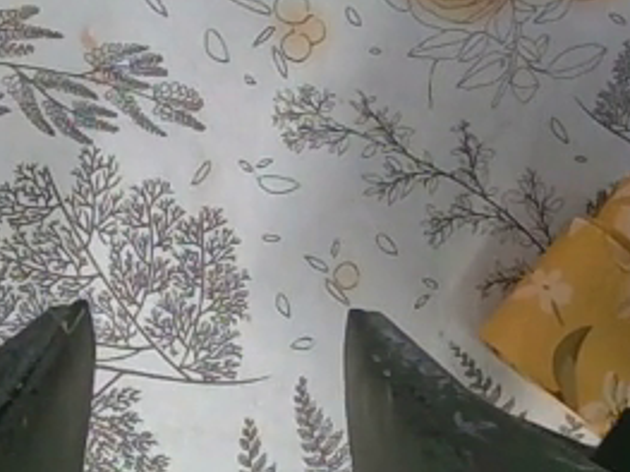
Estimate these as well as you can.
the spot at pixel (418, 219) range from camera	286 mm
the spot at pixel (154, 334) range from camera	260 mm
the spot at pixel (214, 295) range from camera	265 mm
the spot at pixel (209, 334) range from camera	266 mm
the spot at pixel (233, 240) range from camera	265 mm
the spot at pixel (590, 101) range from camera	304 mm
